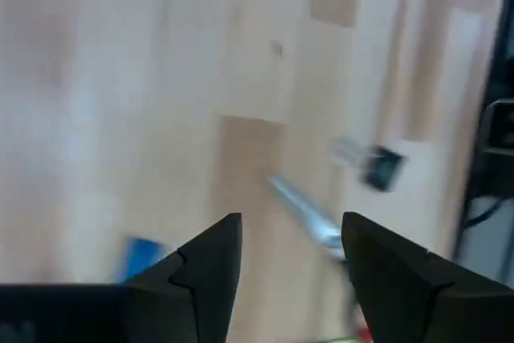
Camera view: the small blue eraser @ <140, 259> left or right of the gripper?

left

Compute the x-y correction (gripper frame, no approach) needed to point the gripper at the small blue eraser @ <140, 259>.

9.4 cm left and 6.8 cm down

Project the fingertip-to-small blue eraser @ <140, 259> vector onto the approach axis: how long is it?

7.6 cm

